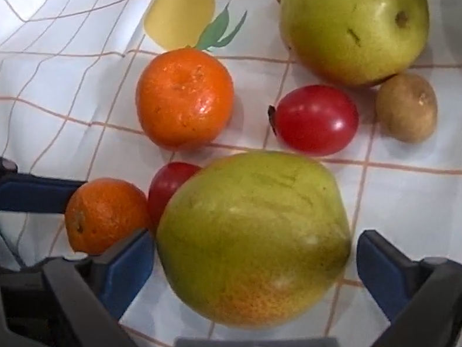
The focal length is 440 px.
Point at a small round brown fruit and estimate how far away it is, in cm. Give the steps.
Pixel: (407, 105)
Edge pixels: (406, 72), (406, 142)
Size in pixels = 142 - 72 = 70 px
True size ~ 2.7 cm
Distance = focal length * true size / size in pixels = 440 * 2.7 / 70 = 17.0 cm
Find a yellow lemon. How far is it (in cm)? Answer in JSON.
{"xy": [182, 7], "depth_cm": 26.5}
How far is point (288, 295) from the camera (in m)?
0.124
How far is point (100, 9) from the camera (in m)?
0.309
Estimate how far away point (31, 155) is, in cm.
24.1
